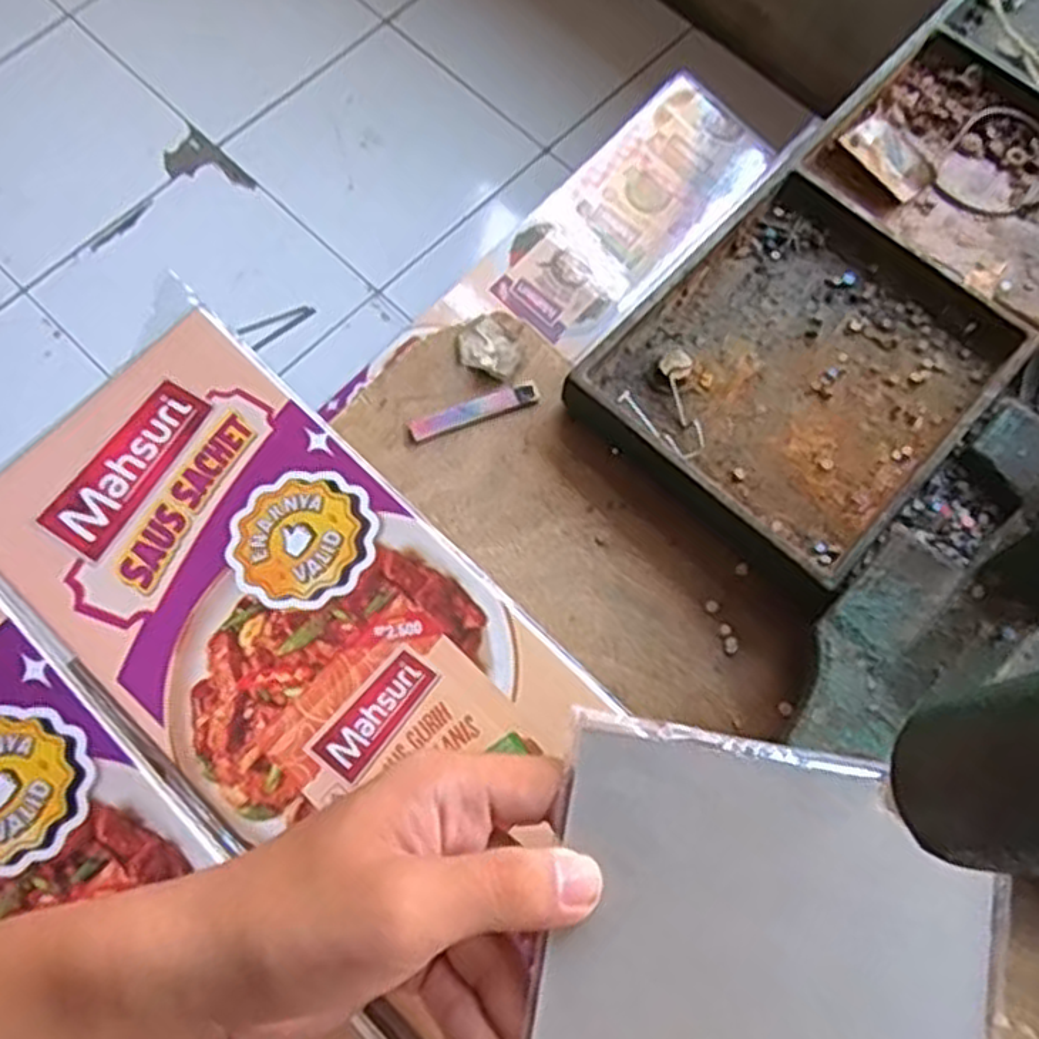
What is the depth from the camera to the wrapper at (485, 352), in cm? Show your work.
Edges: (495, 313), (495, 380)
Real span parallel to the image plane ≈ 2.8 cm
Apparent span = 380 − 313 = 67 px
Focal length ≈ 940 px
Depth = focal length × real span / apparent span = 940 × 2.8 / 67 = 39.3 cm
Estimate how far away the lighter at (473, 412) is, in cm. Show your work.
Edges: (407, 433), (538, 389)
Real span parallel to the image plane ≈ 5.7 cm
Apparent span = √((538 − 407)² + (433 − 389)²) = 138 px
Depth = focal length × real span / apparent span = 940 × 5.7 / 138 = 38.8 cm
